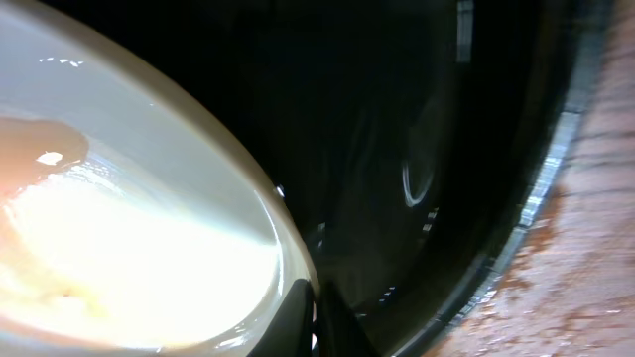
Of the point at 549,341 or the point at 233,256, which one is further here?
the point at 549,341

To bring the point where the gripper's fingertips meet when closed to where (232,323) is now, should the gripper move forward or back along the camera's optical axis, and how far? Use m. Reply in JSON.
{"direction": "forward", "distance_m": 0.030}

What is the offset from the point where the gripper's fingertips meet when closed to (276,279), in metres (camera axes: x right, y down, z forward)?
(-0.013, 0.000, 0.016)

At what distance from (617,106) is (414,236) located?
6.2cm

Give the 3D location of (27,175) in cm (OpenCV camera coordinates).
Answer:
(-8.6, -0.1, 9.5)

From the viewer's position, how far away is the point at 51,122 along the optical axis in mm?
85

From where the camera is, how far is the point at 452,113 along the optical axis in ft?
0.26

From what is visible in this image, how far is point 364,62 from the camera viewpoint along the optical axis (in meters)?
0.07

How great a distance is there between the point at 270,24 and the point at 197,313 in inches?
4.20

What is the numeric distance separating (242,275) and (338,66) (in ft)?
0.25

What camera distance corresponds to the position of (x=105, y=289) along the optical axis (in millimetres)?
119

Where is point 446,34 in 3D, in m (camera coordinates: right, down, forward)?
(0.029, -0.031, 0.070)

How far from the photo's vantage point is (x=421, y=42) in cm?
7.2

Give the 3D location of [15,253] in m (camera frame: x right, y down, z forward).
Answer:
(-0.105, 0.027, 0.112)

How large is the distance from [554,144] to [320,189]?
0.06 m

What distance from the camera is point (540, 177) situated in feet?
0.30

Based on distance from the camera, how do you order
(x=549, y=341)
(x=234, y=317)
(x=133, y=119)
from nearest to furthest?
(x=133, y=119), (x=234, y=317), (x=549, y=341)

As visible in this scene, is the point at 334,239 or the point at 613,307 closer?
the point at 334,239

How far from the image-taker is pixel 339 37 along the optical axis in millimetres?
72

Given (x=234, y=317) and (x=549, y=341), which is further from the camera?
(x=549, y=341)

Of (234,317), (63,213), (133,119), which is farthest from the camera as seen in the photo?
(234,317)

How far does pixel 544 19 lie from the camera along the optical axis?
0.218 ft

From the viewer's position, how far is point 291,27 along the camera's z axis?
0.07 meters

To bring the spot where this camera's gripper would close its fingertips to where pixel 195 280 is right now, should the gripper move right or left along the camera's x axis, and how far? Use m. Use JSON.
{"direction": "left", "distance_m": 0.042}

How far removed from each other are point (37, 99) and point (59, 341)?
0.361ft

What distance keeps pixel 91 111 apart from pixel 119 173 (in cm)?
1.9

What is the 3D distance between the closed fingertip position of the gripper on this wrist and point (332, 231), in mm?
21
